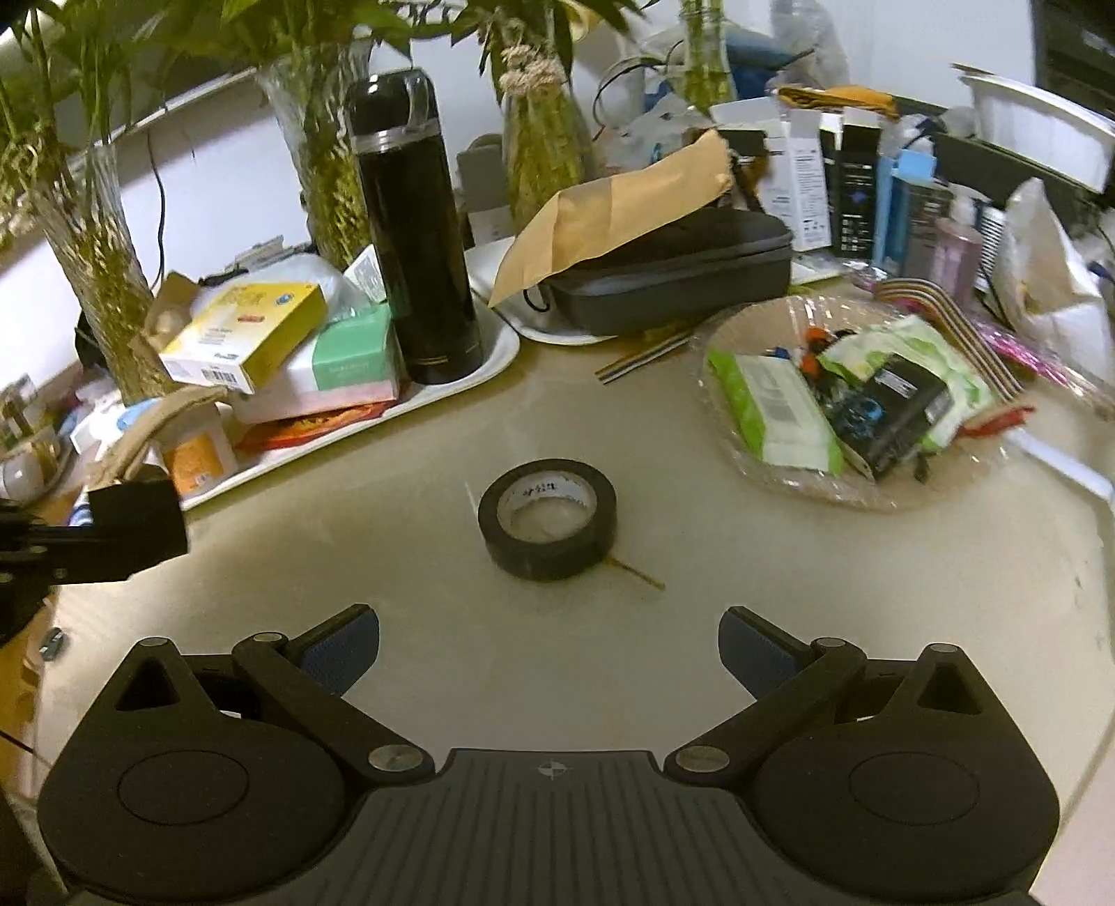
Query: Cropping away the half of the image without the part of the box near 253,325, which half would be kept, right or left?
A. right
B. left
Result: B
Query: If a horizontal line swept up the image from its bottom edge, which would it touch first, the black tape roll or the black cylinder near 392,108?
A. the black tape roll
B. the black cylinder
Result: A
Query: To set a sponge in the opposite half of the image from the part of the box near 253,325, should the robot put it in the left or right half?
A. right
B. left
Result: A
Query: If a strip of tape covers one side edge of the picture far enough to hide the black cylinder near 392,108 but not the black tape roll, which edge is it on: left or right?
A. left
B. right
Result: A
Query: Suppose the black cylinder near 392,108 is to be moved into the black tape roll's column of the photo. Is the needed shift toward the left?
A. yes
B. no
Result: B
